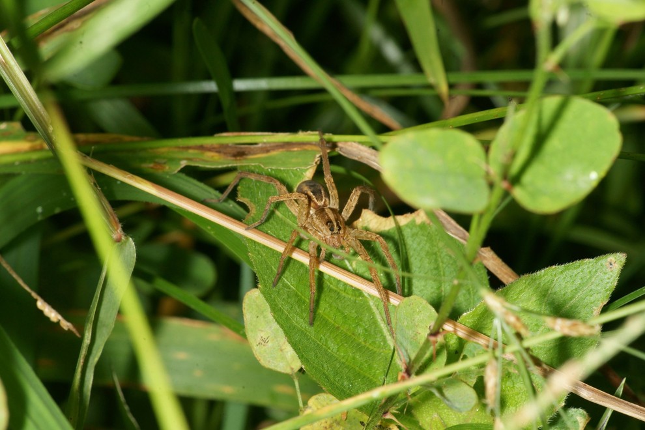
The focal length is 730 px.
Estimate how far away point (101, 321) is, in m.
0.108
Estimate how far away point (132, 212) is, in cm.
15.9
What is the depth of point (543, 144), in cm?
7.9
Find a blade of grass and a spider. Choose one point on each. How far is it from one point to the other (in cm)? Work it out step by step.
Blade of grass: at (217, 70), depth: about 13.7 cm
Spider: at (323, 225), depth: about 13.3 cm
Offset across the image: about 3.5 cm
Depth offset = 13.7 - 13.3 = 0.4 cm
Straight-line distance = sqrt(offset across the image^2 + depth offset^2) = sqrt(3.5^2 + 0.4^2) = 3.5 cm
